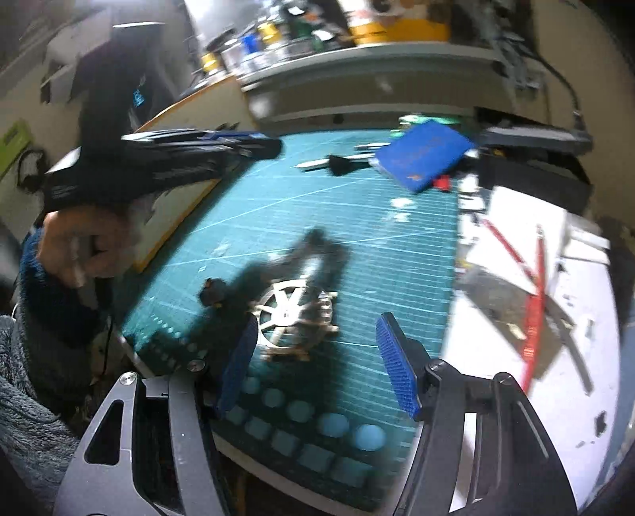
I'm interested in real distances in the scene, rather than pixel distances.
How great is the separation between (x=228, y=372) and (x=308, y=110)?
48.9 cm

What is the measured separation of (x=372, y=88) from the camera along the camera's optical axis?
1.168ft

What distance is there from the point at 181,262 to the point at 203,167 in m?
0.184

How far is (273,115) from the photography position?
0.473 meters

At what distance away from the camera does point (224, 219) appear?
11.73 inches

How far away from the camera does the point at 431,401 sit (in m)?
0.061

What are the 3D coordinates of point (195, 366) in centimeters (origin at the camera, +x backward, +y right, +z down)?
(-7.3, -4.2, 3.9)

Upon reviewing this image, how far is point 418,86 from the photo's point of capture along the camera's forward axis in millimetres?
317

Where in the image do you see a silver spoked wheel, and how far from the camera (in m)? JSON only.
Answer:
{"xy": [294, 318], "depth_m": 0.175}

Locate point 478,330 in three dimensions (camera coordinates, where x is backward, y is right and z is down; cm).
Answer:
(-13.2, 10.9, 5.0)

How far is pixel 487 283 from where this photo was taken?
150 millimetres

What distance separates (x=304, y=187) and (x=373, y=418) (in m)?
0.252

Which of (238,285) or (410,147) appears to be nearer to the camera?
(238,285)

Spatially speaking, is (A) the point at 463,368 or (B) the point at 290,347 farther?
(B) the point at 290,347

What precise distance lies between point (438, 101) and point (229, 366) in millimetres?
449

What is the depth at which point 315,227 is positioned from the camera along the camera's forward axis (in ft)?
0.780

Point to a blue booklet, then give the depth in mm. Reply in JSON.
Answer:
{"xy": [425, 153], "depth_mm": 240}

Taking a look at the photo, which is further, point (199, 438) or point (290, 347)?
point (290, 347)

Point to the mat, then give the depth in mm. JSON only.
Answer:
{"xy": [318, 222], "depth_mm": 241}

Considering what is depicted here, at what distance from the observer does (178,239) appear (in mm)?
303
